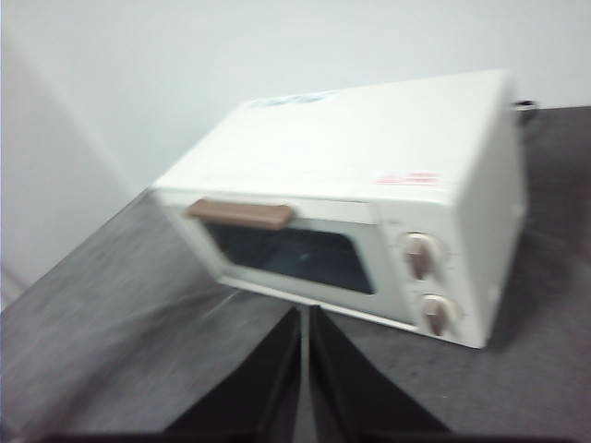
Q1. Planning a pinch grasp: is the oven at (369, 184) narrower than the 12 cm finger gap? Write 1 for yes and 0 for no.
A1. 0

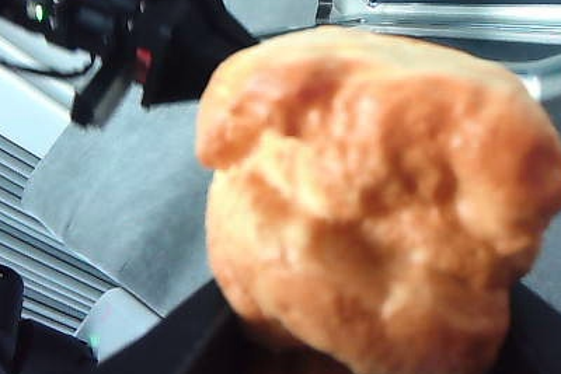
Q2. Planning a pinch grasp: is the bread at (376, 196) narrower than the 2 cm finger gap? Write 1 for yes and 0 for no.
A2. 0

